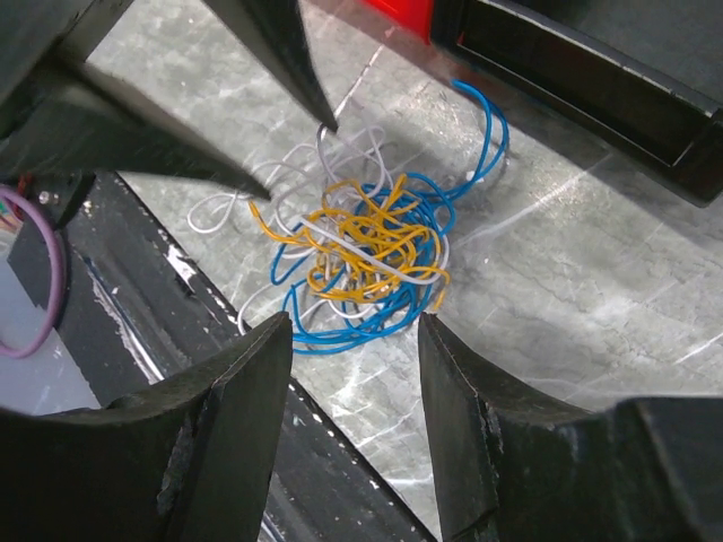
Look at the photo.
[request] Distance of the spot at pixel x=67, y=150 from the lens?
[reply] 9.9 cm
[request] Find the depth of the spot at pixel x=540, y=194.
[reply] 18.5 cm
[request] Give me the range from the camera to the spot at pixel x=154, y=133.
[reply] 12.0 cm
